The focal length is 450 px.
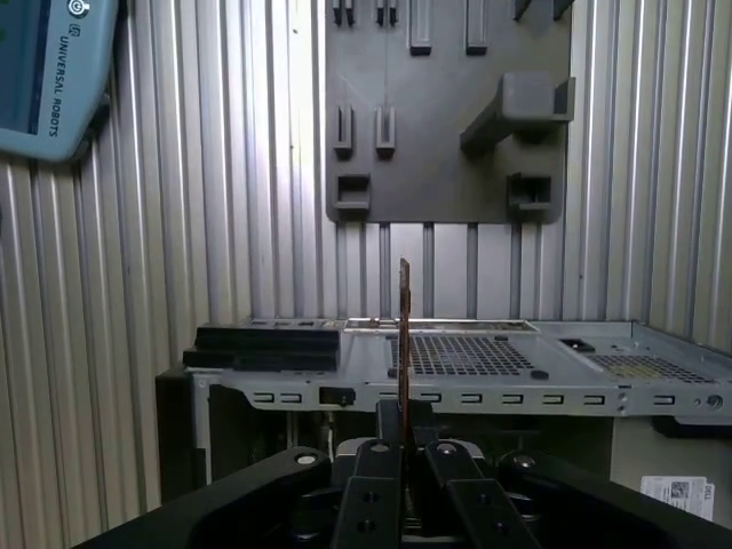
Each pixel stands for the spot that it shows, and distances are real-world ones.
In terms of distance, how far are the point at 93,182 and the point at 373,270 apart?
26.5cm

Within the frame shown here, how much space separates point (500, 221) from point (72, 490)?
1.590 feet

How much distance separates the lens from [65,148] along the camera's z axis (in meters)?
0.369

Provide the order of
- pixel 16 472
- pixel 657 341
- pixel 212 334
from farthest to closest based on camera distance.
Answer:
pixel 16 472 > pixel 657 341 > pixel 212 334

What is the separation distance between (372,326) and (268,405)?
0.147 m

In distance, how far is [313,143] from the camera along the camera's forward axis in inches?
15.66

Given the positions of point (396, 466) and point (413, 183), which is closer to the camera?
point (396, 466)

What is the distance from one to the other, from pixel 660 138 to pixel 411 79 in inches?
8.79

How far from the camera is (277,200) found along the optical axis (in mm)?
404

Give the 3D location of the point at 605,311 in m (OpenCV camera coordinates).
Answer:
(0.216, 0.029, 0.406)

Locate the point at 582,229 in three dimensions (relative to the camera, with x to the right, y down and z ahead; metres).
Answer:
(0.192, -0.044, 0.399)

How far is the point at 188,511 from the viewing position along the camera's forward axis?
0.084m

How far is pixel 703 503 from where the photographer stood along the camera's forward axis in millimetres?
264

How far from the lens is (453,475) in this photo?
102 millimetres

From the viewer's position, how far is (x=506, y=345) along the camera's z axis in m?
0.319

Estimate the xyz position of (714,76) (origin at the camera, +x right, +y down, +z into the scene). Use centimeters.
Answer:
(29.7, -17.4, 38.3)

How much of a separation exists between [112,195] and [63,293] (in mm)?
105

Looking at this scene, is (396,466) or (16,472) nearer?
(396,466)

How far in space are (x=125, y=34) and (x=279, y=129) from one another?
0.157 metres

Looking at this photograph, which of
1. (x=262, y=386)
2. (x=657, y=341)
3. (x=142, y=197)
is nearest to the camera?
(x=262, y=386)

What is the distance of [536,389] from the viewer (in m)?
0.243

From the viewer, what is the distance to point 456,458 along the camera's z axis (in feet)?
0.367

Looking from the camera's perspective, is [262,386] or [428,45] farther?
[428,45]
